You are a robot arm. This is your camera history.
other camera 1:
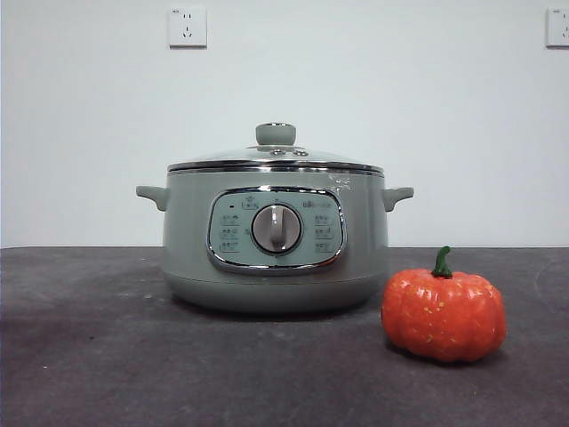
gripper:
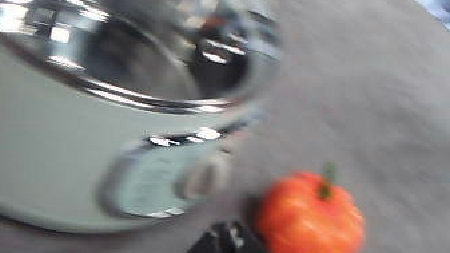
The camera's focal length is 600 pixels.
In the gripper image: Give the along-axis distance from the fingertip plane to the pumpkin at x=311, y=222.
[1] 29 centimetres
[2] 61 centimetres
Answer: 1
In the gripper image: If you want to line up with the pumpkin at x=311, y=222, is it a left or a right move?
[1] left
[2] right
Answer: 2
